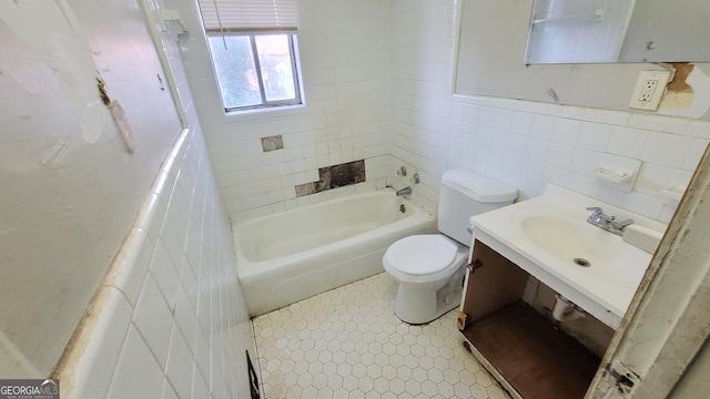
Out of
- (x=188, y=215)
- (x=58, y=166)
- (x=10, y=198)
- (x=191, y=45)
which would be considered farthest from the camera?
(x=191, y=45)

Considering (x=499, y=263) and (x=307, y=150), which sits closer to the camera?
(x=499, y=263)

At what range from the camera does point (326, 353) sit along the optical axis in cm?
162

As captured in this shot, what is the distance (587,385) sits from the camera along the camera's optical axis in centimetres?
128

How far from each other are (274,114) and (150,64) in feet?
4.25

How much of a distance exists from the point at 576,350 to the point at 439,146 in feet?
4.43

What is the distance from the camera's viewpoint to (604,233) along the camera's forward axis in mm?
1126

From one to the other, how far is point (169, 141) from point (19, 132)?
68 centimetres

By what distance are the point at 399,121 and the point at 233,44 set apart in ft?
4.35

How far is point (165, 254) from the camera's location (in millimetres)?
543

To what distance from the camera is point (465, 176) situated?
5.61ft

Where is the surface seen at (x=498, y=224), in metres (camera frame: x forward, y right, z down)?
(1.23, 0.60, 0.10)

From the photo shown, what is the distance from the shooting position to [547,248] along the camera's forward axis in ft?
3.96

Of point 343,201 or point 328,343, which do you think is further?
point 343,201

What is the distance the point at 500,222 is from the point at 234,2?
1.96 meters

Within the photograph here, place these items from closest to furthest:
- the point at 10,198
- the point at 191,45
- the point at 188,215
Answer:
the point at 10,198
the point at 188,215
the point at 191,45

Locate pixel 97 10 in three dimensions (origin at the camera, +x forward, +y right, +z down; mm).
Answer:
(540, -477, -350)

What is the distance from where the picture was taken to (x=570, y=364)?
4.51 feet

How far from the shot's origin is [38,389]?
224mm

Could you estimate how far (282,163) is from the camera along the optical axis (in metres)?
2.31

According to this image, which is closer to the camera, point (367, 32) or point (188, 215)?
point (188, 215)

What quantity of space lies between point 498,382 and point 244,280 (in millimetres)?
1460

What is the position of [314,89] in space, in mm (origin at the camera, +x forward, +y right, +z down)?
(2205, -306, -833)
